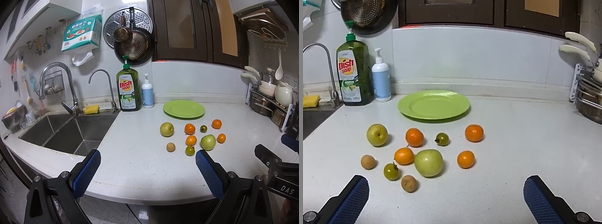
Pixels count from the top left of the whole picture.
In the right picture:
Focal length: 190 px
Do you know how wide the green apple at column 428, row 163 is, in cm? 4.9 cm
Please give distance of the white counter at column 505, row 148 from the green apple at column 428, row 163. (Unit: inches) 7.3 in
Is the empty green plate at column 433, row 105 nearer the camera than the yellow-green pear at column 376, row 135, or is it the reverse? The yellow-green pear
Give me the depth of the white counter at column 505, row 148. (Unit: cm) 39.8 cm
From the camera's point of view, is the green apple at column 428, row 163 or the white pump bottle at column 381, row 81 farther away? The white pump bottle
